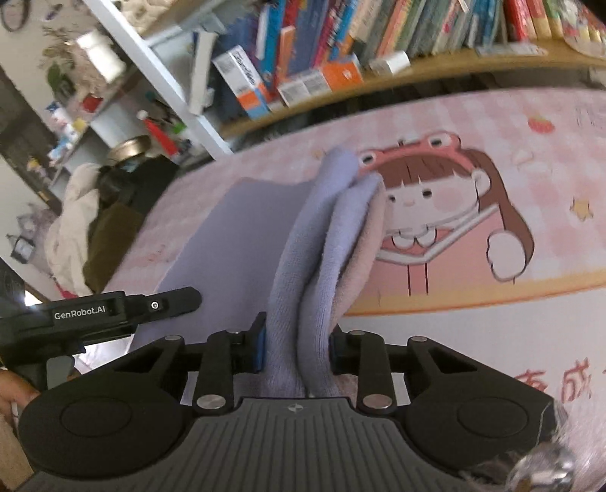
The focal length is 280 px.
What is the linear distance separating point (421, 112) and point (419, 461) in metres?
0.396

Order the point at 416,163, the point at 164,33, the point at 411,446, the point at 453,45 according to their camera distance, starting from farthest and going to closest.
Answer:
the point at 164,33 → the point at 453,45 → the point at 416,163 → the point at 411,446

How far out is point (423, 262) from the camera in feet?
0.682

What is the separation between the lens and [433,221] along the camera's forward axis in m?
0.224

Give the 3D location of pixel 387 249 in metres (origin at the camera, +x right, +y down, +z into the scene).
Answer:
(0.080, -0.003, 0.234)

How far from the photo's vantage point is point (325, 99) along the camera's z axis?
0.428 meters

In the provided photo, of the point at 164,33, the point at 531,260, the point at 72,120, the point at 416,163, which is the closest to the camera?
the point at 531,260

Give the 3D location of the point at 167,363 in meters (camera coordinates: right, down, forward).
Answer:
(-0.036, 0.031, 0.070)

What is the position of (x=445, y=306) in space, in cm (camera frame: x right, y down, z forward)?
(10.7, 3.8, 17.8)

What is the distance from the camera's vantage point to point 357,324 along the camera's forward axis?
0.204 metres

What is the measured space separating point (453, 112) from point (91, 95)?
832 mm

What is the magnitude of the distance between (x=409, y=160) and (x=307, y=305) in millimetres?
245

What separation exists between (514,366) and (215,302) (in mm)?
200

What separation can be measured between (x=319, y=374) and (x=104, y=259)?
0.616 metres

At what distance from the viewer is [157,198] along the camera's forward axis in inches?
24.99

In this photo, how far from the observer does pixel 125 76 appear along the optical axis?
44.8cm

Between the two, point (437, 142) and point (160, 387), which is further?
point (437, 142)

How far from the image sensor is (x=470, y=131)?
257 millimetres

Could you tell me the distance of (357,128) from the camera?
379 millimetres

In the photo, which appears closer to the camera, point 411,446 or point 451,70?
point 411,446

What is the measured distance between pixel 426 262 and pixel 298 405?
7.24 inches

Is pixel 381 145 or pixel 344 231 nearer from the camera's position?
pixel 344 231

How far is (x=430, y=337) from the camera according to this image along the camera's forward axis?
172 millimetres
